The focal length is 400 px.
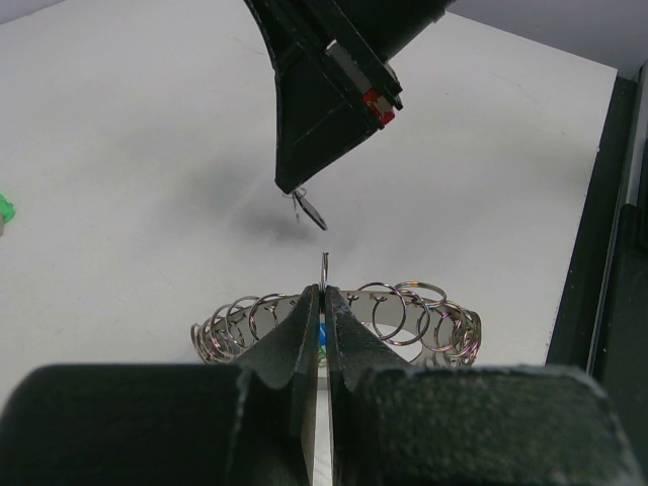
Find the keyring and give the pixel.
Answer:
[410,312]

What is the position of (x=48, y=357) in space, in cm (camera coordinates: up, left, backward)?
(-7.2, 18.3, -25.9)

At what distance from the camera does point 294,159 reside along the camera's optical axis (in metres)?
0.26

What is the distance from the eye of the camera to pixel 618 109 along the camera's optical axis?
51.2cm

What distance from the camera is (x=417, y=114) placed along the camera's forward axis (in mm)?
454

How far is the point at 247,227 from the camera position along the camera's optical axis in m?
0.34

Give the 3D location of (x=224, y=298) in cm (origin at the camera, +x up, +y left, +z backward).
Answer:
(-3.6, 7.6, -29.6)

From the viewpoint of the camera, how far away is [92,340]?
0.880ft

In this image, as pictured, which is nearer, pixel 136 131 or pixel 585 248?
pixel 585 248

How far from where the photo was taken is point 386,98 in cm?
20.7

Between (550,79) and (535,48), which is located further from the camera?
(535,48)

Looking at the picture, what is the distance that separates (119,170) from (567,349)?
408mm

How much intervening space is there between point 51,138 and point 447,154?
0.40 m

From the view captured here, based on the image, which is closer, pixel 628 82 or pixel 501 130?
pixel 501 130

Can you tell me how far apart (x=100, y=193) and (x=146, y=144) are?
0.07 metres

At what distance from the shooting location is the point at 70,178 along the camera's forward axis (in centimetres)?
35.2

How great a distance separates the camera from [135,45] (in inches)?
19.21

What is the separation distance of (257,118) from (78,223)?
0.20m
